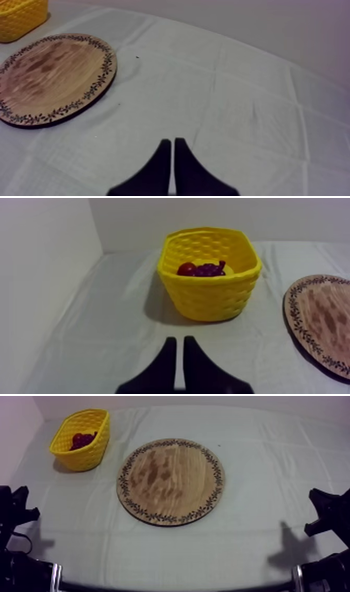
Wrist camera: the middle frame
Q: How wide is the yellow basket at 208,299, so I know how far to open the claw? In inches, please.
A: 6.9 inches
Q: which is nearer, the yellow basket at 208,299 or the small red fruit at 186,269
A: the yellow basket
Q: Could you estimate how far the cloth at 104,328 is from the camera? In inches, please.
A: 16.5 inches
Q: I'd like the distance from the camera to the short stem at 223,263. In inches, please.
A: 18.3 inches
